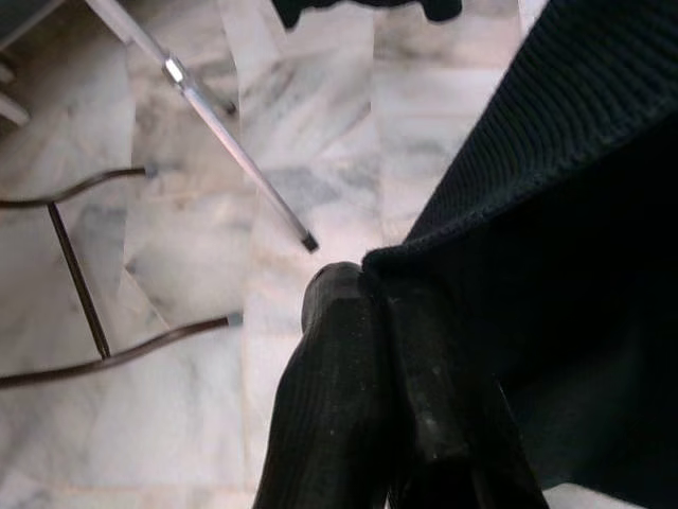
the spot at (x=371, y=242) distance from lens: 78.1 centimeters
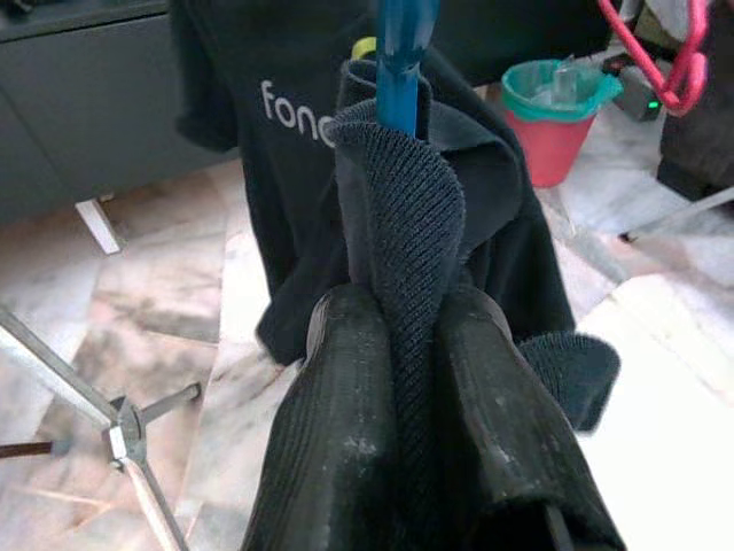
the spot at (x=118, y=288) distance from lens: 108.0 centimeters
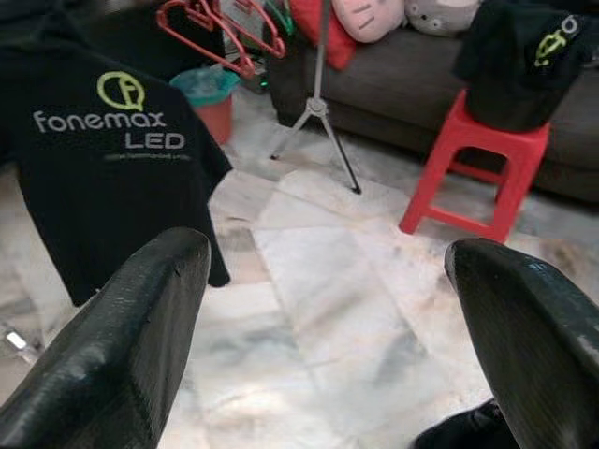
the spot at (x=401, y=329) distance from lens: 106.9 centimeters
